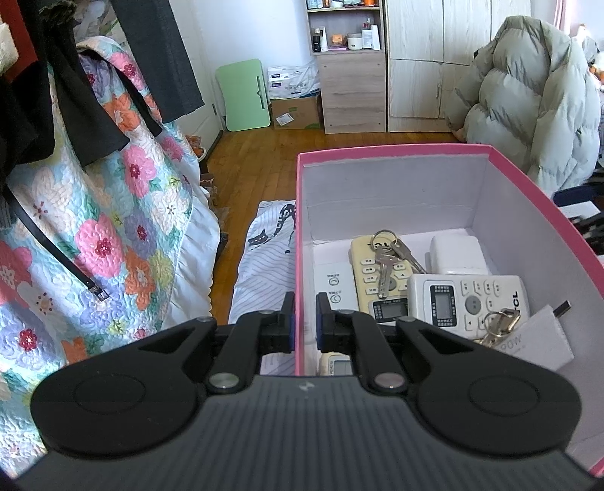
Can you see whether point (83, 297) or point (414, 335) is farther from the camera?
point (83, 297)
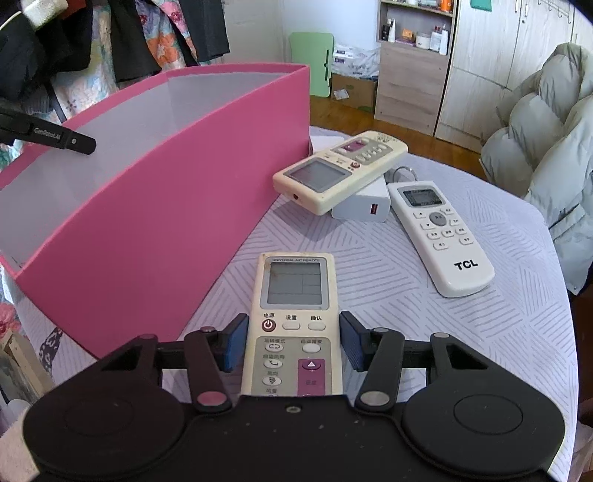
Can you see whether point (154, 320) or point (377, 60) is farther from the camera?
point (377, 60)
